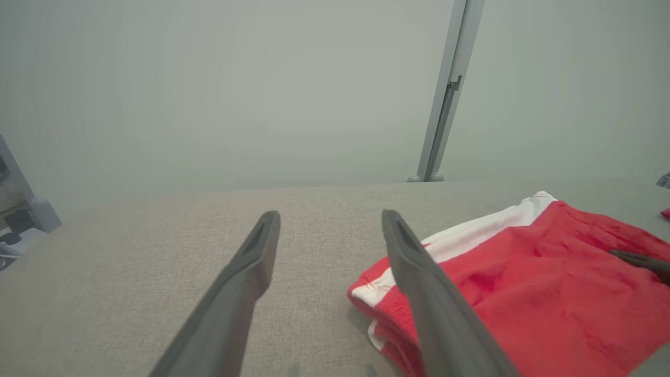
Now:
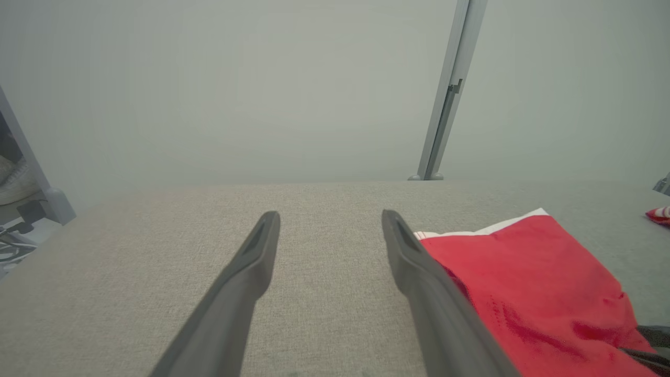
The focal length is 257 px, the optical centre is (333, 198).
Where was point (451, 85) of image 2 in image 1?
[450, 82]
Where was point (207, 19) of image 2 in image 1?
[194, 17]
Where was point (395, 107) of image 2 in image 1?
[393, 106]
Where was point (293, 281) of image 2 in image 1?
[286, 301]
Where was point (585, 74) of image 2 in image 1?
[587, 69]
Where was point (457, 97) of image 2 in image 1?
[457, 94]
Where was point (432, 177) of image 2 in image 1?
[432, 178]
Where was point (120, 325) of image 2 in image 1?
[89, 358]
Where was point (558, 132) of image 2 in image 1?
[560, 129]
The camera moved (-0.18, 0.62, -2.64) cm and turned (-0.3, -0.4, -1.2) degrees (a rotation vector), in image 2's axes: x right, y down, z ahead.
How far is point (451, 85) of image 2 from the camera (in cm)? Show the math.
In image 1: (450, 82)
Lens distortion: small
Corrected for the turn = (450, 82) rotated by (0.3, 0.4, 1.2) degrees = (455, 83)
Shift in x = 455 - 451 = 4 px, too small to triangulate
Depth by eye ≈ 65.7 cm
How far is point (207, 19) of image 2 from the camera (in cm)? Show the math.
In image 1: (194, 17)
Lens distortion: small
Corrected for the turn = (194, 17) rotated by (0.3, 0.4, 1.2) degrees = (200, 13)
Shift in x = 200 - 207 = -7 px, too small to triangulate
Depth by eye ≈ 50.7 cm
